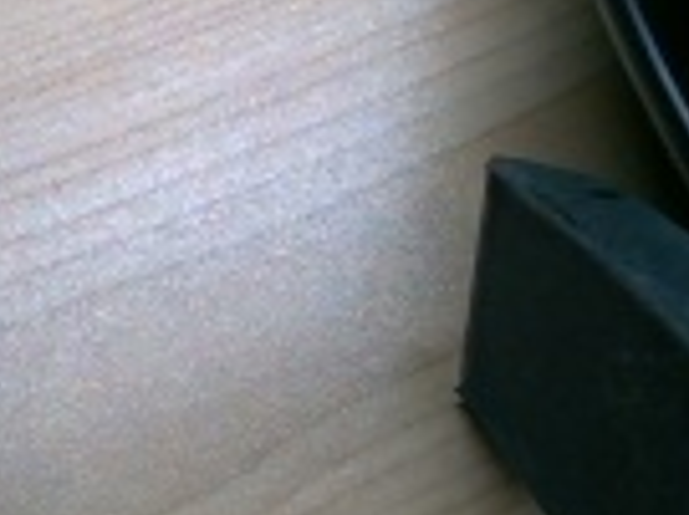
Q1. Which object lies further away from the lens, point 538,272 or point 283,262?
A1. Point 283,262 is the more distant one.

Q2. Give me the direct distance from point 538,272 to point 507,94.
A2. That's roughly 4.6 cm.

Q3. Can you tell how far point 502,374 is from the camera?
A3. Its depth is about 10.1 cm.

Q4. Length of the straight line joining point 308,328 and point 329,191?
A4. That's roughly 1.6 cm.

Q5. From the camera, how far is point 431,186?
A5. I'd estimate 12.3 cm.

